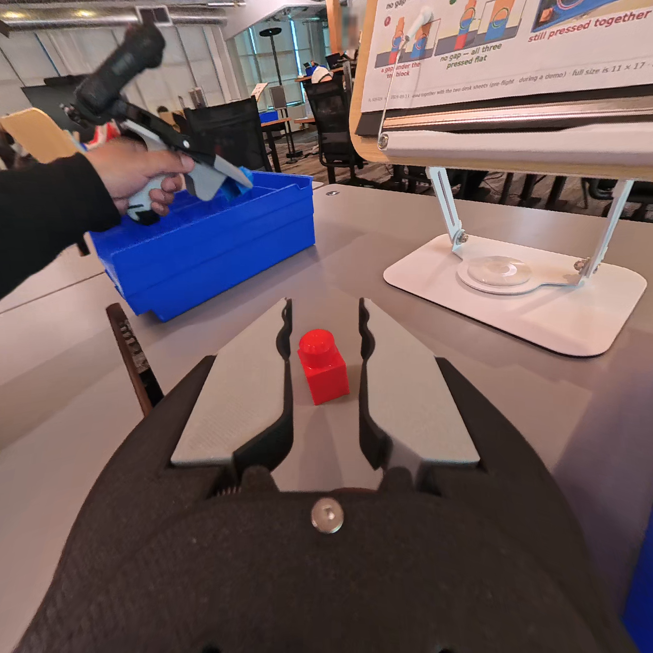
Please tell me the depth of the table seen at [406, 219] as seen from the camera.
around 19.5 in
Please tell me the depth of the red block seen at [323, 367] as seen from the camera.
around 8.1 in
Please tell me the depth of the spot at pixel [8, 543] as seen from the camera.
around 7.1 in
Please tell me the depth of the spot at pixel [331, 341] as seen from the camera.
around 7.9 in
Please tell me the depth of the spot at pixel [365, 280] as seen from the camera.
around 14.1 in
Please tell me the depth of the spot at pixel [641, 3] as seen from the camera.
around 5.6 in
